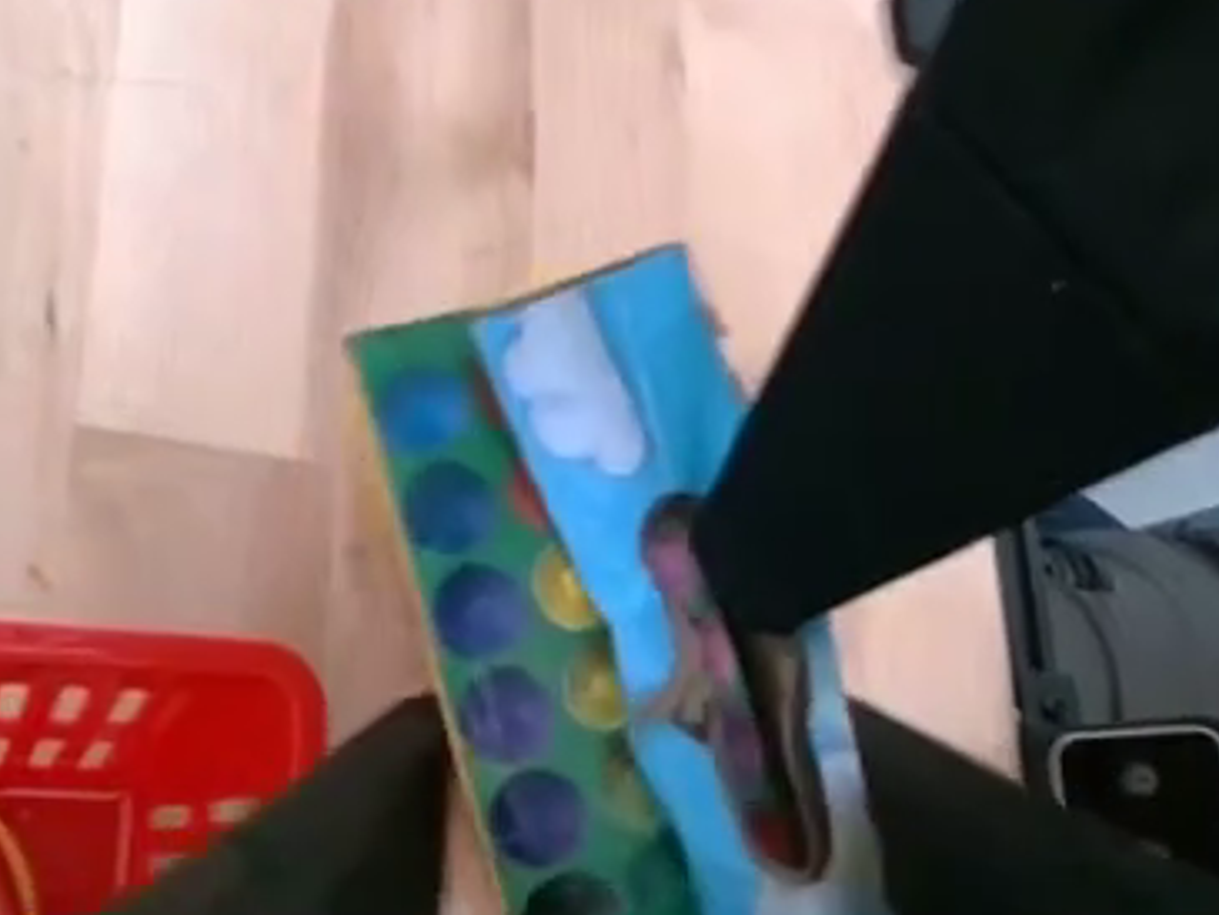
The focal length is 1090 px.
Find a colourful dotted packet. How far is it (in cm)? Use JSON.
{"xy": [552, 402], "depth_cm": 10.7}
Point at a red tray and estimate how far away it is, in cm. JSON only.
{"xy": [41, 749], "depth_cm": 14.9}
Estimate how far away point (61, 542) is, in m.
0.18
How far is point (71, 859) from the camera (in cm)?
16.6
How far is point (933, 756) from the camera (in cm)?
8.7
